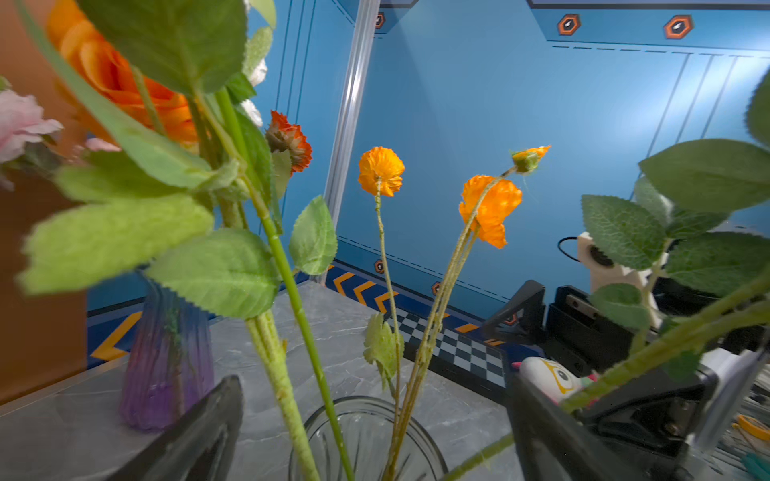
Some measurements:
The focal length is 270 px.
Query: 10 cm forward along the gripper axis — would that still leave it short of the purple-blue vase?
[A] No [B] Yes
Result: B
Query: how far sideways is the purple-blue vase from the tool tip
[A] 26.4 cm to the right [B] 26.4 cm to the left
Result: B
